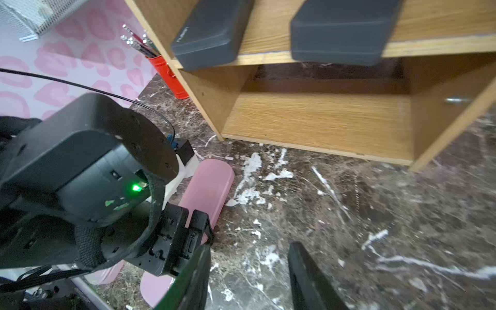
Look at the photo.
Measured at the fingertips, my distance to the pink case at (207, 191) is 22.0 cm.
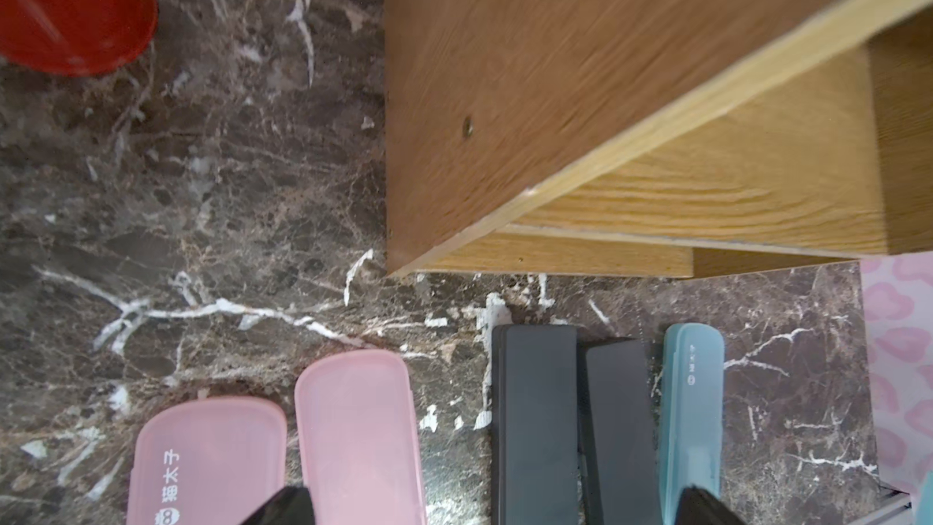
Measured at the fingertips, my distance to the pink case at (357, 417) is 18.6 cm.
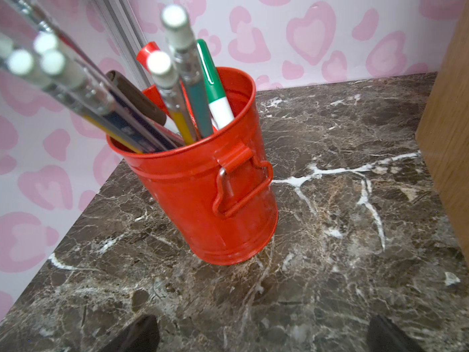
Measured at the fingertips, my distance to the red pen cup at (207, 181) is 7.2 cm.
